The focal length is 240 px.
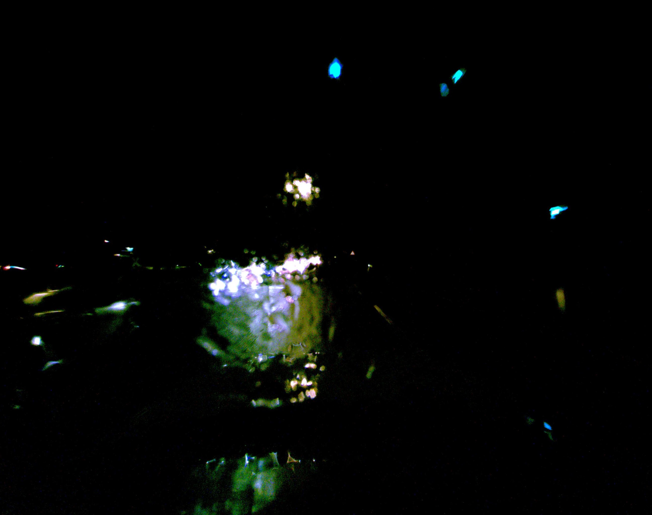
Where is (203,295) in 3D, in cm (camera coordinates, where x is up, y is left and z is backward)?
(-187, 603, -1163)

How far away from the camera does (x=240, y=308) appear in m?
8.18

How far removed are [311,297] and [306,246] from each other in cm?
1576

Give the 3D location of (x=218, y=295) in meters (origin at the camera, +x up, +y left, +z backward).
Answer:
(-1.84, 5.26, -11.50)

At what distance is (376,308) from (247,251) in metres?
12.1

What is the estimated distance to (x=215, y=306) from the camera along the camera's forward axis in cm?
866

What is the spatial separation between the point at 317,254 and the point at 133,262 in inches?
595

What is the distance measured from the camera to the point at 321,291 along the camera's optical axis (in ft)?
39.2

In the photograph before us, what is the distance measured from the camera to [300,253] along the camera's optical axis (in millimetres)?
25480

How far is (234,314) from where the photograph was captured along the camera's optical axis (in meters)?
7.23

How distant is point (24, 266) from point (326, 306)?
4861 cm

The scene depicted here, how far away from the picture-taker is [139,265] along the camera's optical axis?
16.6 m

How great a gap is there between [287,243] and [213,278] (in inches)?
305

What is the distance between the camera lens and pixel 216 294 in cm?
1205

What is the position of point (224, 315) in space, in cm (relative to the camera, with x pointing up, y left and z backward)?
(-173, 312, -716)

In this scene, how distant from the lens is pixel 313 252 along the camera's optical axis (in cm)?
2550

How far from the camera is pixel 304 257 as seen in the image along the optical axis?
83.8 feet
